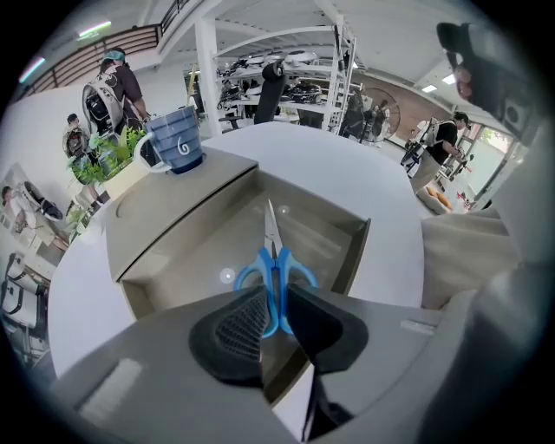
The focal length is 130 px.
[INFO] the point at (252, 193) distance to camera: 20.4 cm.
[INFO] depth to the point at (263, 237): 15.9 cm.
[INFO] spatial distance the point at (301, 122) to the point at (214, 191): 238.2 cm.
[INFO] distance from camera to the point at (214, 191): 14.9 cm.
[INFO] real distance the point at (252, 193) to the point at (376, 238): 20.1 cm.
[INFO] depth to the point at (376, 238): 16.4 cm.
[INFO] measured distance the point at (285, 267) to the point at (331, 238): 8.5 cm.
